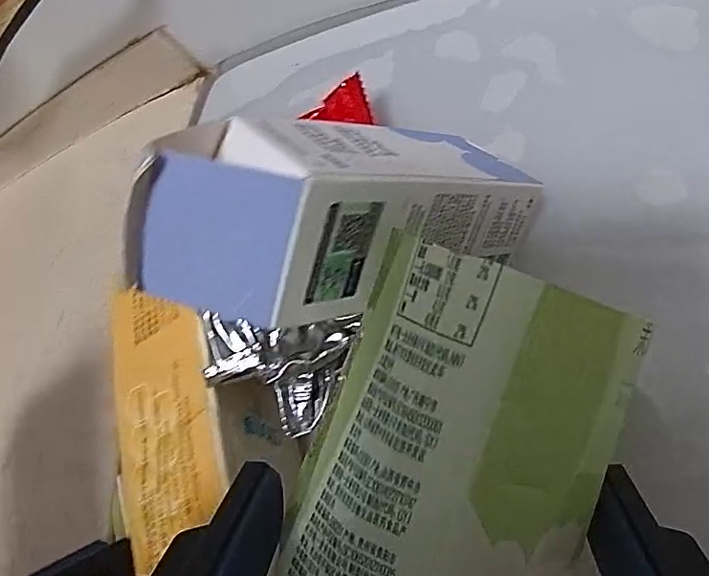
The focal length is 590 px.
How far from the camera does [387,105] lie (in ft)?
0.86

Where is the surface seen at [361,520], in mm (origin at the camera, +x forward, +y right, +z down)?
(92, 1, 39)

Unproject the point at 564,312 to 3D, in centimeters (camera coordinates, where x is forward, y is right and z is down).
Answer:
(8.7, 3.3, 0.4)

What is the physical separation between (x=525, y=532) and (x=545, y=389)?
24 mm

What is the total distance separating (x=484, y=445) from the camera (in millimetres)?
87

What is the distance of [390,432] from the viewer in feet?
0.30

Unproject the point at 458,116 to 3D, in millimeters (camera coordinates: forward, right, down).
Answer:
(239, 43, -74)

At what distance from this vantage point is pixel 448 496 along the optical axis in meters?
0.09

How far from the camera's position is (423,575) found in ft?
0.29

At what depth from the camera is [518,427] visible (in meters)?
0.09

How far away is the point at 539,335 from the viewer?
86 mm

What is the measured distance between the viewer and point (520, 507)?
0.09 metres

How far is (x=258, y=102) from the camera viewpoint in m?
0.31
